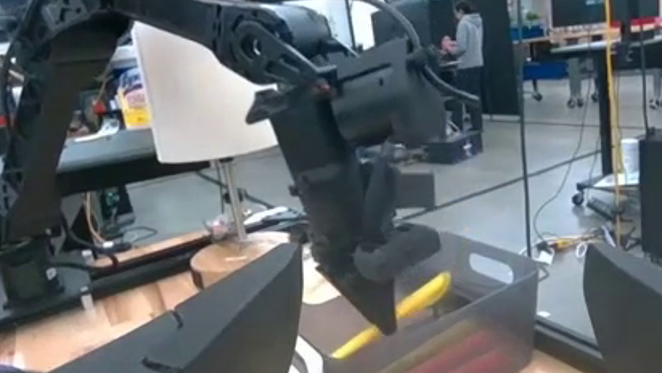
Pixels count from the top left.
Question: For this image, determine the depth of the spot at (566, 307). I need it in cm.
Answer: 197.3 cm

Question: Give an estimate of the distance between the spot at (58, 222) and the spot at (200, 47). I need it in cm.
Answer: 29.3 cm

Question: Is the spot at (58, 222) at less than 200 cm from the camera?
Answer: yes

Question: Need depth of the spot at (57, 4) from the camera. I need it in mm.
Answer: 500 mm

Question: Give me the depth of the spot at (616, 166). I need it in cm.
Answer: 275.7 cm

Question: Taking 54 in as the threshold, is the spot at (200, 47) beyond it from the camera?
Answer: no

